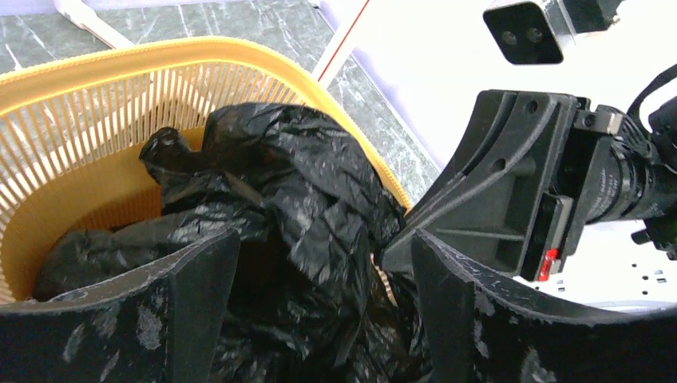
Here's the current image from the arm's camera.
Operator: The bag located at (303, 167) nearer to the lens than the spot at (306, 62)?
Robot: yes
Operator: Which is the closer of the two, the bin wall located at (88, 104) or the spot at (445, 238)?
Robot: the spot at (445, 238)
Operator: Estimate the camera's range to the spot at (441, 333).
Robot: 10.3 centimetres
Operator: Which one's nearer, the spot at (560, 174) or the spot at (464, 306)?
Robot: the spot at (464, 306)
